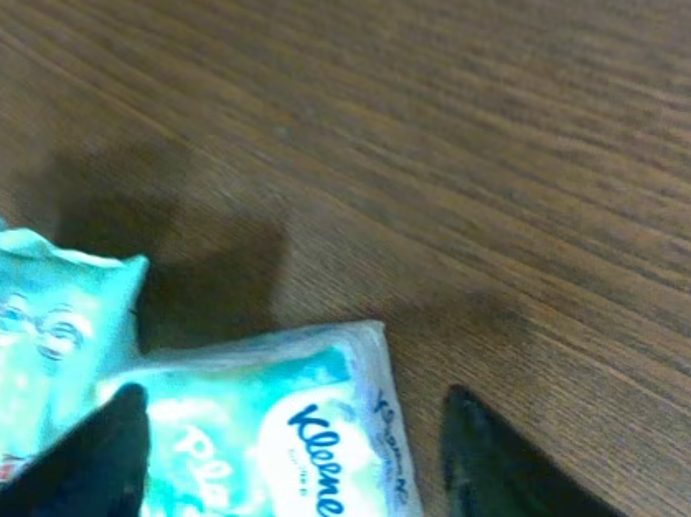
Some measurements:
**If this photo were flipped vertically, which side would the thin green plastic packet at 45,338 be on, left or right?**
left

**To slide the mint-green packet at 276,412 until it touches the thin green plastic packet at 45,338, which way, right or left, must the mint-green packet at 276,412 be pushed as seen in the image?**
left

